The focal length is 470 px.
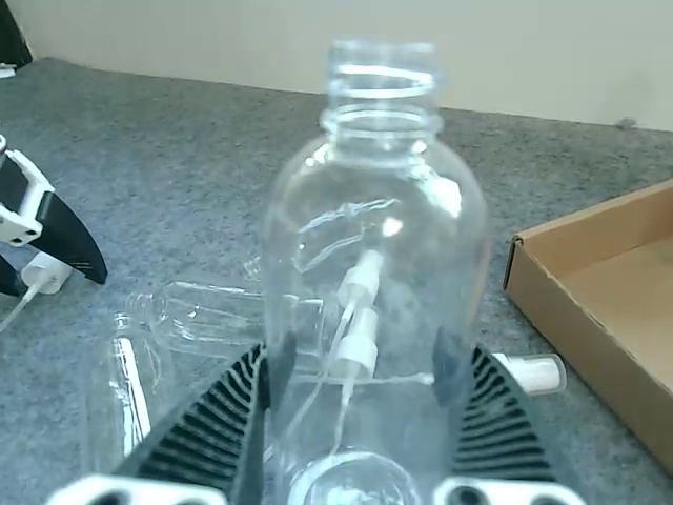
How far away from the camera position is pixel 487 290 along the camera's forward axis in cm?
27.2

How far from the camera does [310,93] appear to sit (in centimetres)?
50.9

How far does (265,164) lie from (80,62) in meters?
0.41

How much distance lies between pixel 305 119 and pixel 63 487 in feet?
1.17

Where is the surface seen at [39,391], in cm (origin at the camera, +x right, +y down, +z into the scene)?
(-16.1, 7.2, 24.7)

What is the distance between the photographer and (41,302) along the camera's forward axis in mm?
298

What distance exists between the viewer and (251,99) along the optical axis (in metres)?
0.51

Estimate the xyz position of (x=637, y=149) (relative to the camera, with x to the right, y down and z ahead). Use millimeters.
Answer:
(225, -81, 372)

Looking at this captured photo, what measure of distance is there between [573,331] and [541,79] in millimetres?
272

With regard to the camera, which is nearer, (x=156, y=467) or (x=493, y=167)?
(x=156, y=467)

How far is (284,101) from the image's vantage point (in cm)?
49.8

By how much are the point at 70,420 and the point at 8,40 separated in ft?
2.08

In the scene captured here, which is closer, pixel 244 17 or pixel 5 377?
pixel 5 377

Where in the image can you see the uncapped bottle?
[373, 243]

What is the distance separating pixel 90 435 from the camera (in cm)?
22.6

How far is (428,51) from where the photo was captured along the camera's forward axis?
1.394ft

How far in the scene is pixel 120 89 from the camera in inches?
22.27
